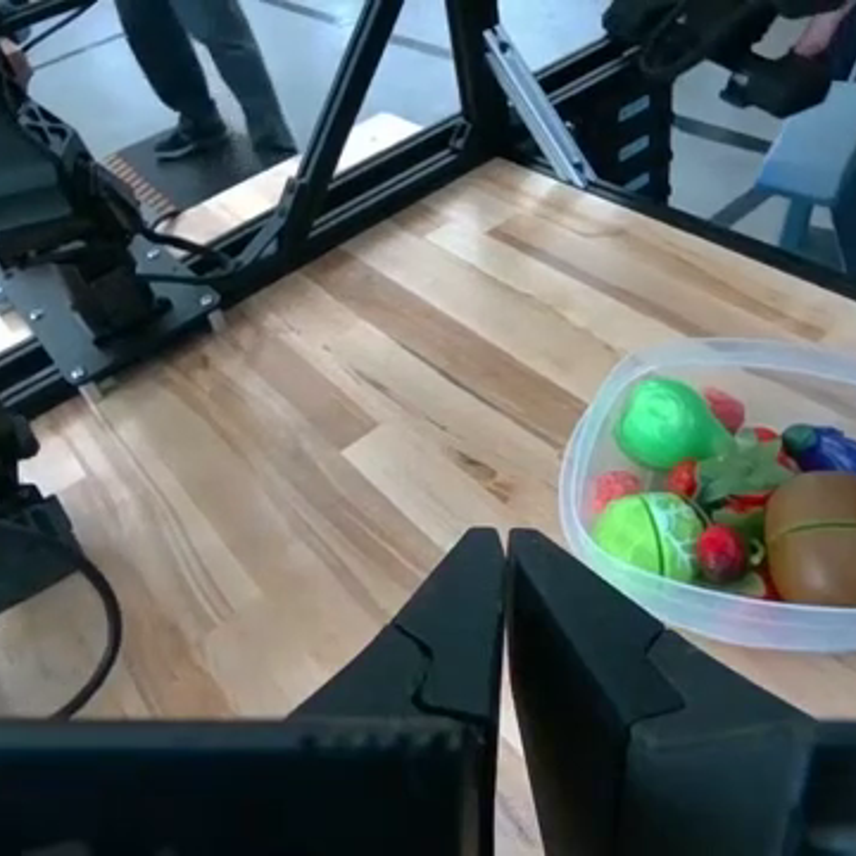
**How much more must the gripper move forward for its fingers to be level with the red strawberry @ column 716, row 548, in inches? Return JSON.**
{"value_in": 8.2}

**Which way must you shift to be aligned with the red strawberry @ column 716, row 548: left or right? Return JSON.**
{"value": "right"}

